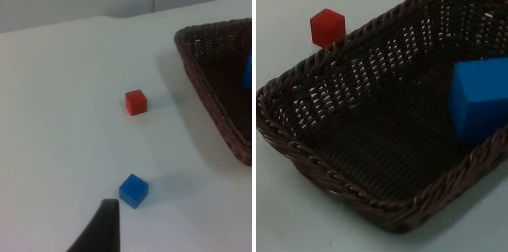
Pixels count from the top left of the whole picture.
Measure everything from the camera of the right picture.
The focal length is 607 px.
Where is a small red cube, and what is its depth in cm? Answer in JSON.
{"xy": [327, 26], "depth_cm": 65.6}
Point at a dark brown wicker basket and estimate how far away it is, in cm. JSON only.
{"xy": [335, 174], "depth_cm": 46.5}
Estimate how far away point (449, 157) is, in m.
0.543
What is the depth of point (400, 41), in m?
0.601
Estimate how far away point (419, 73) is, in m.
0.623
